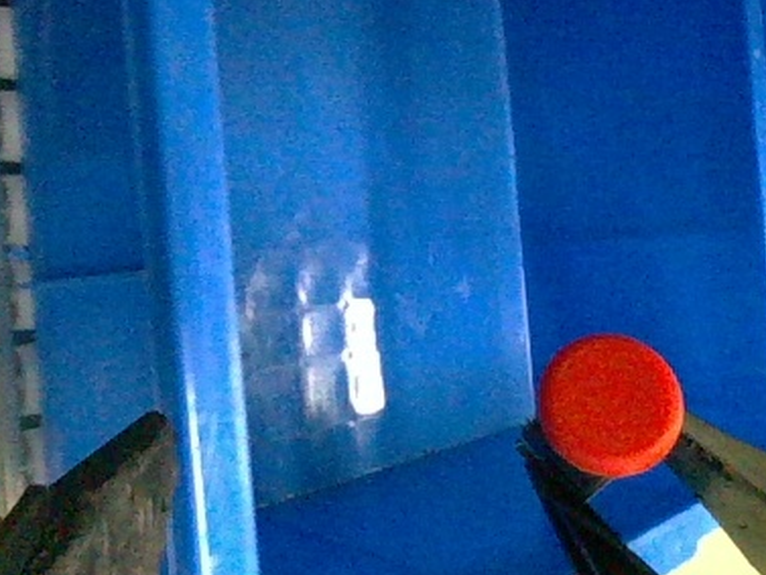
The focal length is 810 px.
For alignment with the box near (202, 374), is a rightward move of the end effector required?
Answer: No
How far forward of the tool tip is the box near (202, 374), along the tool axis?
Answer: 7.7 centimeters
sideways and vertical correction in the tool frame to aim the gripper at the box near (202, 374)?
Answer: Left by 6.2 centimeters, down by 5.0 centimeters
